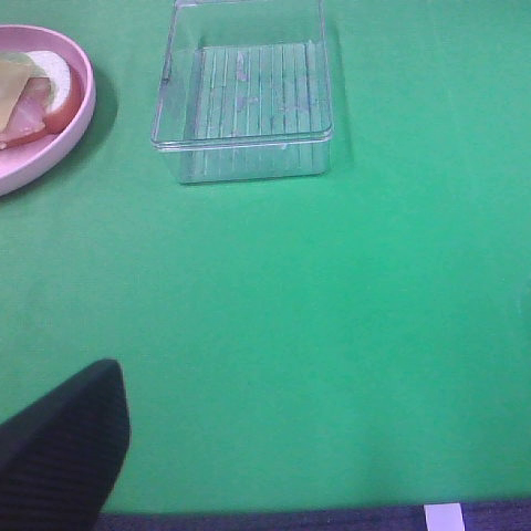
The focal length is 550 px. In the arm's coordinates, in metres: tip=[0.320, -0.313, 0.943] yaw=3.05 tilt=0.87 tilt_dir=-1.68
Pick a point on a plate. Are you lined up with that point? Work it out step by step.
Plate: pixel (41, 149)
Going straight down, the gripper lands at: (311, 491)
Offset right in the picture ≈ -0.217 m
Offset up in the picture ≈ 0.257 m
Picture right, in the arm's axes = (cos(yaw), sin(yaw)) = (cos(3.05), sin(3.05)) = (-0.996, 0.091)
Picture up, in the arm's axes = (-sin(yaw), cos(yaw)) = (-0.091, -0.996)
Move = offset right * picture right + offset up * picture up = -0.217 * (-0.996, 0.091) + 0.257 * (-0.091, -0.996) = (0.193, -0.276) m
Target = tip + move = (0.320, -0.313) + (0.193, -0.276) = (0.513, -0.589) m
Distance to move = sqrt(0.193^2 + (-0.276)^2) = 0.337 m
Lined up (within 0.02 m)? 0.337 >= 0.02, so no
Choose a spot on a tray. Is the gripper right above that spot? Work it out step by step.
Tray: pixel (245, 154)
Going straight down, the gripper lands at: (311, 491)
Offset right in the picture ≈ -0.050 m
Offset up in the picture ≈ 0.229 m
Picture right, in the arm's axes = (cos(yaw), sin(yaw)) = (cos(3.05), sin(3.05)) = (-0.996, 0.091)
Picture up, in the arm's axes = (-sin(yaw), cos(yaw)) = (-0.091, -0.996)
Move = offset right * picture right + offset up * picture up = -0.050 * (-0.996, 0.091) + 0.229 * (-0.091, -0.996) = (0.029, -0.233) m
Target = tip + move = (0.320, -0.313) + (0.029, -0.233) = (0.349, -0.546) m
Distance to move = sqrt(0.029^2 + (-0.233)^2) = 0.235 m
Lined up (within 0.02 m)? 0.235 >= 0.02, so no
